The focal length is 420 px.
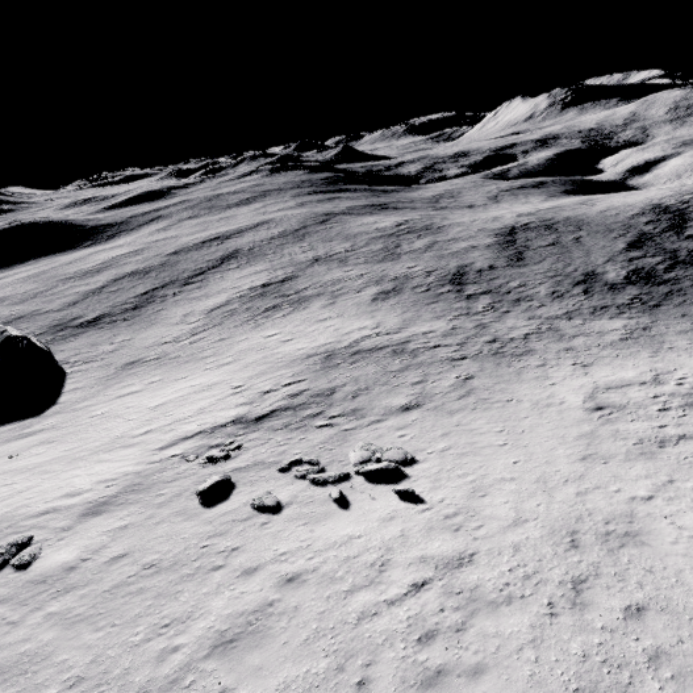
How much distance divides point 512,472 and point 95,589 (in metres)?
12.0

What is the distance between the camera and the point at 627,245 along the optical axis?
43.6 metres

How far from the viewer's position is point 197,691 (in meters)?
7.22

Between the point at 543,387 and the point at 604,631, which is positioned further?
the point at 543,387

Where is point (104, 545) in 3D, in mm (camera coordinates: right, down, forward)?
(-6987, 5780, 12133)

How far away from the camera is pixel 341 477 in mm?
14023

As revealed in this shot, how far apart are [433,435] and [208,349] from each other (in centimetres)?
2606

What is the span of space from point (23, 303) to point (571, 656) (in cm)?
8638

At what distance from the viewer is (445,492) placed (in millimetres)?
12374

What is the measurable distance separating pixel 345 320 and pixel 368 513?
25.0 meters

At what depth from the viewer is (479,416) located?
58.3 ft

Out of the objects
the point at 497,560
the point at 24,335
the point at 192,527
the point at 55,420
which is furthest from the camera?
the point at 24,335

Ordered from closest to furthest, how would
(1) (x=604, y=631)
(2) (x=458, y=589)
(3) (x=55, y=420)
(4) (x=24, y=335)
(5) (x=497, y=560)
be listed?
(1) (x=604, y=631)
(2) (x=458, y=589)
(5) (x=497, y=560)
(3) (x=55, y=420)
(4) (x=24, y=335)

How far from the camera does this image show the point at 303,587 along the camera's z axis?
9.27 meters

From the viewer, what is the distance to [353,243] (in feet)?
204

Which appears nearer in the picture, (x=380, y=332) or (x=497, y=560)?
(x=497, y=560)

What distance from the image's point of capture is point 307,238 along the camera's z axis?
70859 mm

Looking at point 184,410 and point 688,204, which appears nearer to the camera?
point 184,410

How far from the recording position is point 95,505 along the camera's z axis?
47.8 ft

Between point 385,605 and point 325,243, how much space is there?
2397 inches

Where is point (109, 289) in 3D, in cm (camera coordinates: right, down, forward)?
(-3664, -854, 6787)

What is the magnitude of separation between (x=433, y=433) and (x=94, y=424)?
19.8 metres

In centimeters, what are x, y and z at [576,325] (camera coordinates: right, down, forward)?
(1633, -143, 2926)
